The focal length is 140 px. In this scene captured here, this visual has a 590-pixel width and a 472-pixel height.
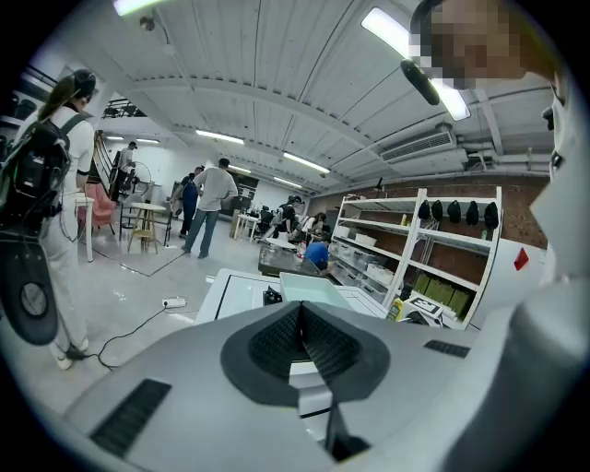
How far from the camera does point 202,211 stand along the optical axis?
2.044 meters

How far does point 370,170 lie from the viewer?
3.215 m

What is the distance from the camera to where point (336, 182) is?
4.826 metres

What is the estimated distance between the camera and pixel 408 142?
169.6cm

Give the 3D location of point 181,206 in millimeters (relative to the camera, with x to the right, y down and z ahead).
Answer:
(-2665, -642, 2616)

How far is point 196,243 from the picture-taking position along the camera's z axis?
2688mm

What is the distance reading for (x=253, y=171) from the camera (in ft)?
16.513

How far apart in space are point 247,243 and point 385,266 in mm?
3564

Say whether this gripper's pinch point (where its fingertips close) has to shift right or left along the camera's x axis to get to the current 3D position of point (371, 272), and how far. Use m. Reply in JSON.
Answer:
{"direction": "right", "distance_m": 1.212}

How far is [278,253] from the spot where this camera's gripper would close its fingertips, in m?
1.536

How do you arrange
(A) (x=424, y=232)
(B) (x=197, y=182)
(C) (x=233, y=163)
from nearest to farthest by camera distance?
(A) (x=424, y=232)
(B) (x=197, y=182)
(C) (x=233, y=163)

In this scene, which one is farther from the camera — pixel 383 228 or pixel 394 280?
pixel 383 228

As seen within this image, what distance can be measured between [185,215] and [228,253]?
1356mm

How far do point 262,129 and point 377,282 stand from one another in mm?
3953

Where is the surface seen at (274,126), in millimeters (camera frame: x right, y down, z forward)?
(-506, -2357, 2563)

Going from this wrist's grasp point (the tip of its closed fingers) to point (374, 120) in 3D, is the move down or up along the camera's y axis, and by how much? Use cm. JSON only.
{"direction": "up", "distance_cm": 184.3}

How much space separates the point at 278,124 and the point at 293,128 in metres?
0.324

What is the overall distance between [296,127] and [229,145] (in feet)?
8.798

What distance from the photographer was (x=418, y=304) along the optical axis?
194 mm

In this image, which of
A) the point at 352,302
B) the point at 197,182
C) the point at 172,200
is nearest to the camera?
the point at 352,302

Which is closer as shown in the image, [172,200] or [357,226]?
[172,200]

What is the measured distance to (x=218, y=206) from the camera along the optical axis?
2.152 meters

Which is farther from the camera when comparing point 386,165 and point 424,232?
point 386,165

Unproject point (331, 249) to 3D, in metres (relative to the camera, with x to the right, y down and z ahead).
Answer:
(0.837, 0.358, 3.374)

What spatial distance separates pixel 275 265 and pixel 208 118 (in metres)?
3.860

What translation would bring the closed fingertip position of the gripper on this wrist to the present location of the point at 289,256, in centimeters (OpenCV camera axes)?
(-9.7, 20.1, 149.4)

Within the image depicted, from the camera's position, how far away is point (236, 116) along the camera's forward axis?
234.8cm
